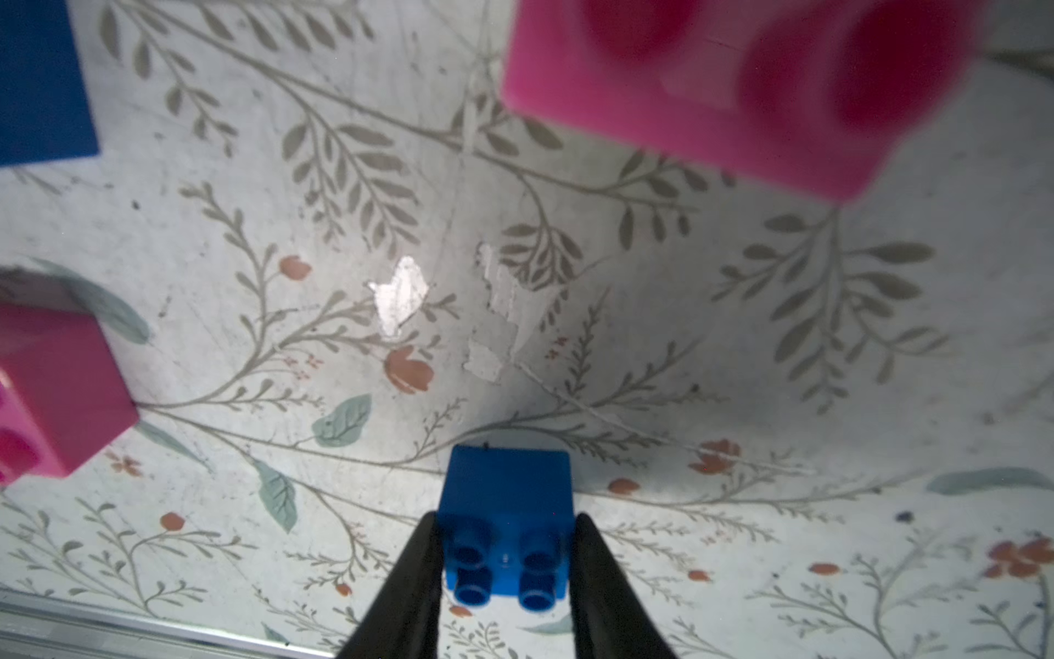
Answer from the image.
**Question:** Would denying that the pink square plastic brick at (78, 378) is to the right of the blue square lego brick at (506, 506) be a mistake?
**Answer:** no

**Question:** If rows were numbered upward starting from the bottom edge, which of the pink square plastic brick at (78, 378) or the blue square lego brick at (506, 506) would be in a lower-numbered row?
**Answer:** the blue square lego brick

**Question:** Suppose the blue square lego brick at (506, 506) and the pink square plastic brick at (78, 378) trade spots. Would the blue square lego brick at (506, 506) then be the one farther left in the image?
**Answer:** yes

